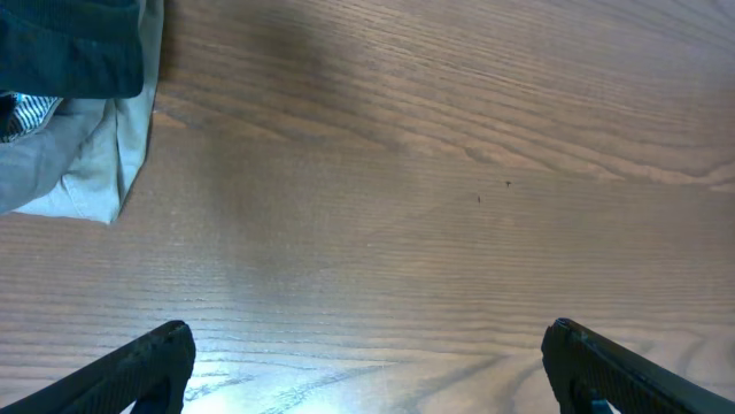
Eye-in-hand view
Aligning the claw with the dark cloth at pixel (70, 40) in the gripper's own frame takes 6 inches to the left and 3 inches up.
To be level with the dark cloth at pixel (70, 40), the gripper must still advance 5 inches.
